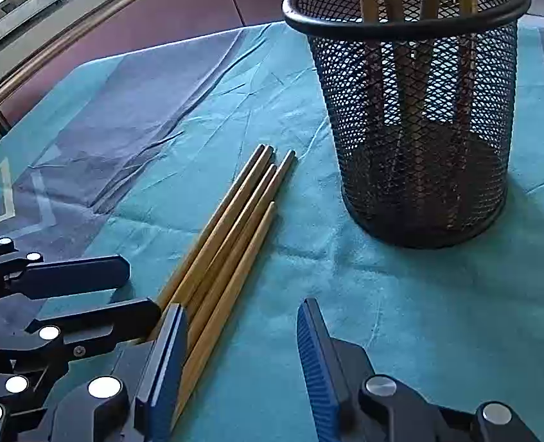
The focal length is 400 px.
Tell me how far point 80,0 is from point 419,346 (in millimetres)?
777

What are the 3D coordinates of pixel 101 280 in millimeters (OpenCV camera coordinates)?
(-82, 29, 176)

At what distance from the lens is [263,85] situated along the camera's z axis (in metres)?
0.270

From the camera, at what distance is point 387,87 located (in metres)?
0.110

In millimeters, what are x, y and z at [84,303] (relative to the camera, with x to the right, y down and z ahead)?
(-95, 43, 183)

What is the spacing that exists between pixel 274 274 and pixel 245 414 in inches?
2.36

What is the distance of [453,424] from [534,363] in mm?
57

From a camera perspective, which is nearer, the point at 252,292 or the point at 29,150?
the point at 252,292

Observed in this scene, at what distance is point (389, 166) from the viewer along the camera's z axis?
0.136 meters

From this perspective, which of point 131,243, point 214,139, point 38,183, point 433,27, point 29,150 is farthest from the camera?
point 29,150

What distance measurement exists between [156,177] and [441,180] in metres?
0.167

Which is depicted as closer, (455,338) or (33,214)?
(455,338)

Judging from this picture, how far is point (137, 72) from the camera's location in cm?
36.6

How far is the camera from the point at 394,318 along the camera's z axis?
0.137 m

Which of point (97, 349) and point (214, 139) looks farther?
point (214, 139)

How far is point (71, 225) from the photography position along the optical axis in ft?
0.756

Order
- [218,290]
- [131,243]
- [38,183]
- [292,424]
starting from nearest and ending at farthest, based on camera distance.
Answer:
[292,424], [218,290], [131,243], [38,183]

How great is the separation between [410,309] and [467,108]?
7.4 cm

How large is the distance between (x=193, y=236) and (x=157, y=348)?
0.103 m

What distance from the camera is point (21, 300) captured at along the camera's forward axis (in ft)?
0.646

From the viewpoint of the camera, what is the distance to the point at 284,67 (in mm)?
280

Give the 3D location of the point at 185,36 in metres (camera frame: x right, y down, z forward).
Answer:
(-0.201, -0.441, 0.856)

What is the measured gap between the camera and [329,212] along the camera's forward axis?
18.0 cm
